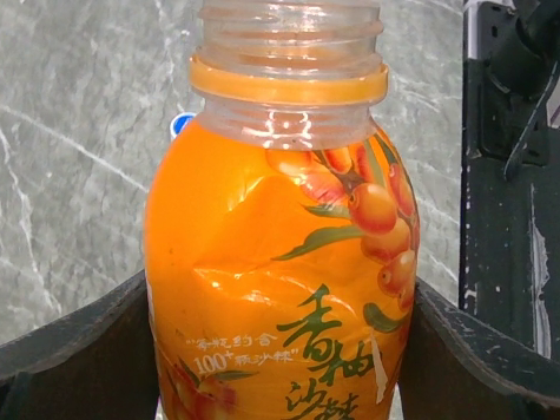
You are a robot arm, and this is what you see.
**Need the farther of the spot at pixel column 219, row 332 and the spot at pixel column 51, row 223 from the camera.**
The spot at pixel column 51, row 223

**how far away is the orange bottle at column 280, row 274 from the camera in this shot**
94 mm

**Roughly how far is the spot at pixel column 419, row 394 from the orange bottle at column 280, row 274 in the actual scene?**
45 mm

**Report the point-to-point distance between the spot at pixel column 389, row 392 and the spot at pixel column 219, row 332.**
48 mm

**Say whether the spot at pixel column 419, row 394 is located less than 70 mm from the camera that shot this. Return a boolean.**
False

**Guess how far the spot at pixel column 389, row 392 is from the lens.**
120 mm

